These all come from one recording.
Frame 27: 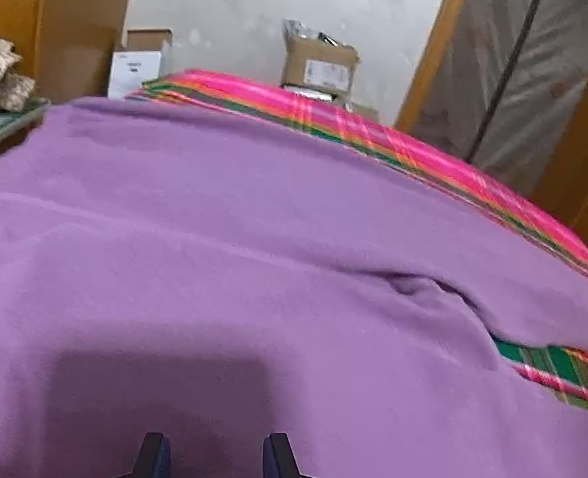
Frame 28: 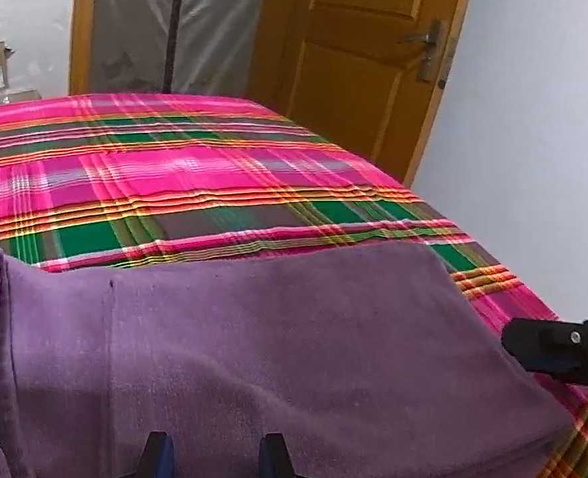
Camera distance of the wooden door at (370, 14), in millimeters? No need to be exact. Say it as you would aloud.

One thousand one hundred sixty-eight millimetres

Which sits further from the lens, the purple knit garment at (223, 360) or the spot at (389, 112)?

The spot at (389, 112)

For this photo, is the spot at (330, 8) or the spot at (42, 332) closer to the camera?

The spot at (42, 332)

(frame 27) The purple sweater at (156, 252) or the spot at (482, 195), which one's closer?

The purple sweater at (156, 252)

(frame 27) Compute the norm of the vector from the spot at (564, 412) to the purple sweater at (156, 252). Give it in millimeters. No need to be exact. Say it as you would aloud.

Two hundred forty-six millimetres

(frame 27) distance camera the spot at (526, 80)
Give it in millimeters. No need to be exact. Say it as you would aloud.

One thousand five hundred twelve millimetres

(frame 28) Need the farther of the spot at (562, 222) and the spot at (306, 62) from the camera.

The spot at (306, 62)

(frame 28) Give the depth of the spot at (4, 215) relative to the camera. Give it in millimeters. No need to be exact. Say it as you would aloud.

Two hundred thirty-two millimetres

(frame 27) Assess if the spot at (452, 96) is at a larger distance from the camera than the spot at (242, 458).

Yes

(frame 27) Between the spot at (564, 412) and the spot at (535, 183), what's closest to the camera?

The spot at (564, 412)

